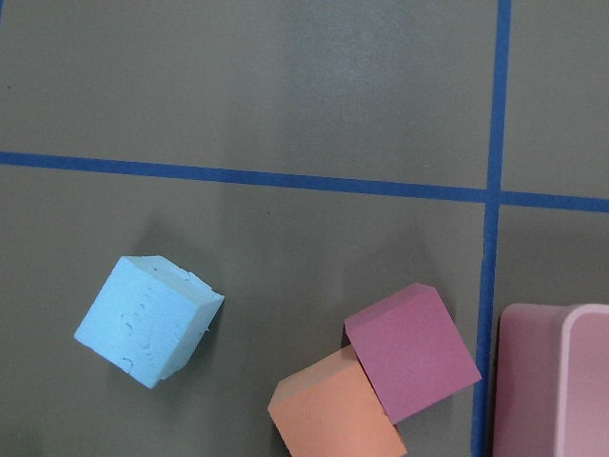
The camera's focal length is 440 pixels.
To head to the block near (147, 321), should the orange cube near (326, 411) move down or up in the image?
up
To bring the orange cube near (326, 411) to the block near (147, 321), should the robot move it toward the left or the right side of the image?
left
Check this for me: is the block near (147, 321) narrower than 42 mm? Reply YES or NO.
NO
